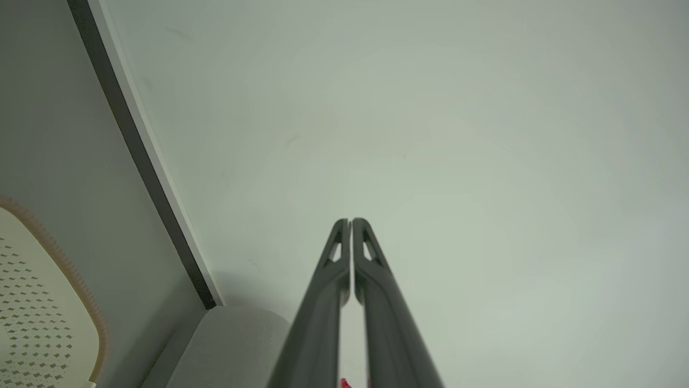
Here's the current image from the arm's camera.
quick check: pixel x=300, y=264 or the sofa at pixel x=237, y=339 closer to cam?
the sofa at pixel x=237, y=339
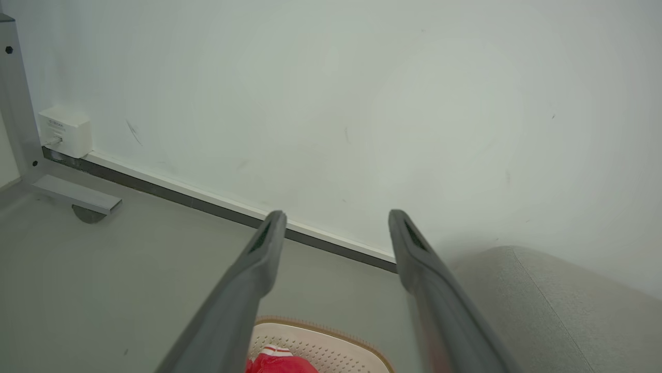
quick check: pixel x=118, y=307 or pixel x=586, y=196 closer to cam?
pixel x=118, y=307
